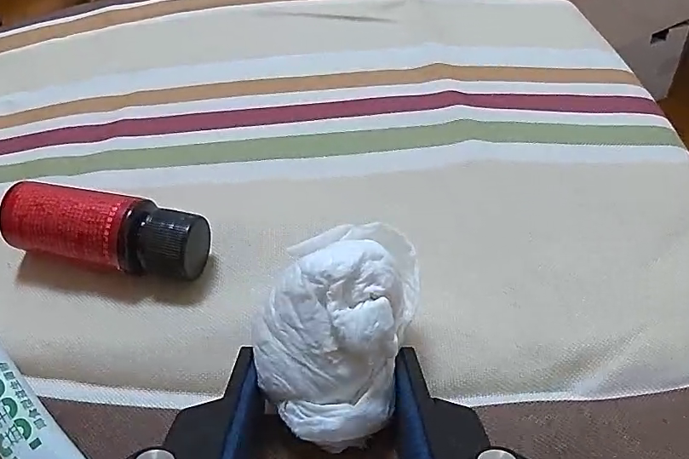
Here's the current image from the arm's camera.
If you nudge a selection box from the white tube to the white tissue wad on this image using arrow keys, do you press right or left? right
Suppose the image is cut down the middle and the two halves trade places. Would the white tube then sit in the right-hand half? yes
